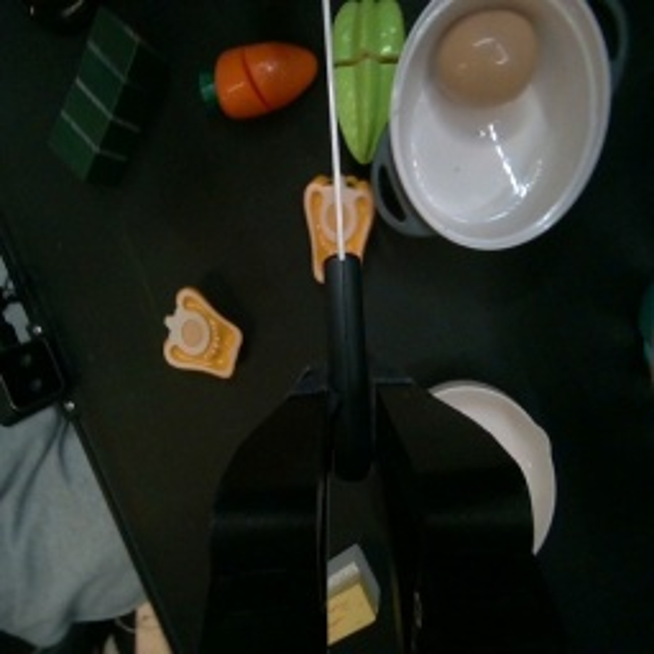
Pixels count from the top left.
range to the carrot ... 27 cm
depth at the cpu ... Not visible
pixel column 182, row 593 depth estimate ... 35 cm
